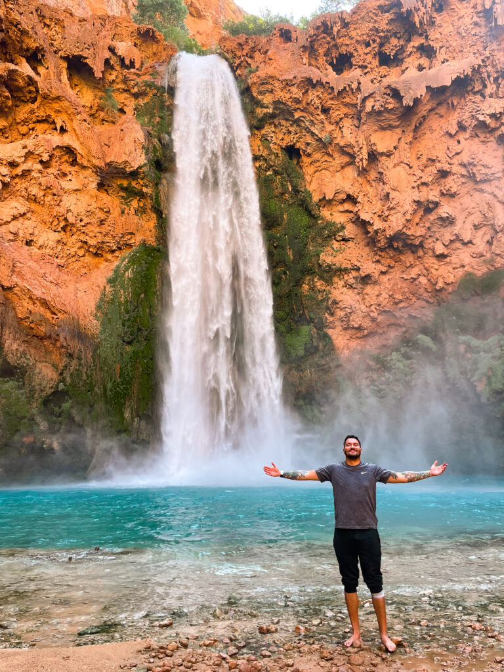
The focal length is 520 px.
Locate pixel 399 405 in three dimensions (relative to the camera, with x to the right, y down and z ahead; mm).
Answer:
(6318, 2956, 22109)

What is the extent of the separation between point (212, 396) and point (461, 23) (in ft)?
65.9

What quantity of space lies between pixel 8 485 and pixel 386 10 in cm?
2583

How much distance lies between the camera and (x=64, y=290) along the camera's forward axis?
19531mm

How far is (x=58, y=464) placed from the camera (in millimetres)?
18312

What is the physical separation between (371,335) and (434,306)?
3123 millimetres

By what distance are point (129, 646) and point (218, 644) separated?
67cm

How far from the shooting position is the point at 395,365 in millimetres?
22406

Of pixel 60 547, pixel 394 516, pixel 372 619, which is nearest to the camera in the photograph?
pixel 372 619

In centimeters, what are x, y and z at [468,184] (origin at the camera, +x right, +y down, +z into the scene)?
(982, -687, 2352)

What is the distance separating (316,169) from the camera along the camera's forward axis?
24469 mm

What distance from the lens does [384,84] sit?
23.2m

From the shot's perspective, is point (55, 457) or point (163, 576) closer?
point (163, 576)

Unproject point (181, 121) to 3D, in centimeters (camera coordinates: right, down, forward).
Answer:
(-311, -945, 2284)

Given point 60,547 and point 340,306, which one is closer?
point 60,547

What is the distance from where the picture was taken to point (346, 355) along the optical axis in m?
23.4

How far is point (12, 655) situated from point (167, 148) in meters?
21.6

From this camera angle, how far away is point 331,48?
24.9 metres

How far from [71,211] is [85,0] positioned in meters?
18.8

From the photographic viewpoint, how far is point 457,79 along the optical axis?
22906mm

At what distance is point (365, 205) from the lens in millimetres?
24031

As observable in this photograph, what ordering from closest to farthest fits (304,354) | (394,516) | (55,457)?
(394,516) < (55,457) < (304,354)

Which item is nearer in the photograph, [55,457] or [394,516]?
[394,516]
